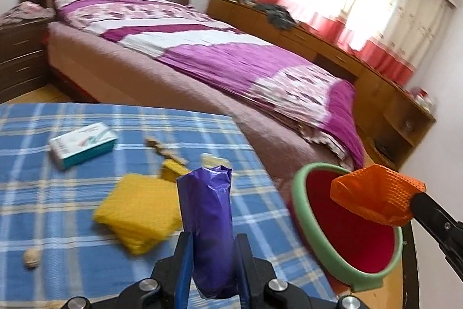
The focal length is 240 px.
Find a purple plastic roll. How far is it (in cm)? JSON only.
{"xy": [205, 188], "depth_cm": 12.4}
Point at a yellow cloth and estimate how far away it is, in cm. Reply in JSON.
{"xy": [142, 209], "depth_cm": 23.1}
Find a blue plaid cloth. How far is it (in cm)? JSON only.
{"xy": [23, 197], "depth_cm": 21.6}
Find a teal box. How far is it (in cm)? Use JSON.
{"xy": [73, 148], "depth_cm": 27.3}
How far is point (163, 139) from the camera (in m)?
0.38
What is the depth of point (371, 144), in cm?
220.3
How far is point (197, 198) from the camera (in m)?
0.12
